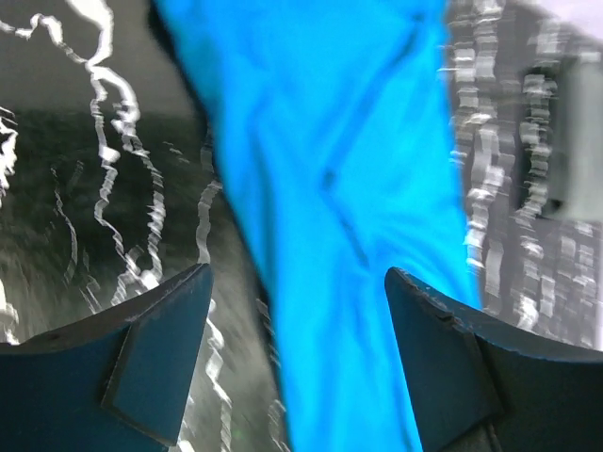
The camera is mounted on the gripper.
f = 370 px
<question>What distance is the spot at pixel column 334, row 337 from the camera at?</question>
<answer>26.1 centimetres</answer>
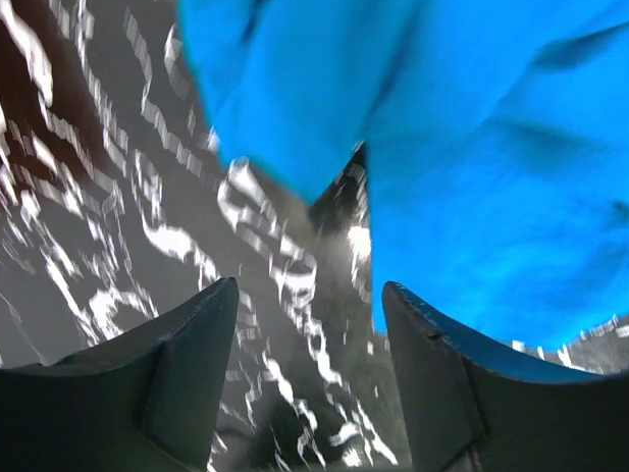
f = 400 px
<question>What distance is the spot at pixel column 483, row 233 from the camera at?</question>
<answer>18.1 centimetres</answer>
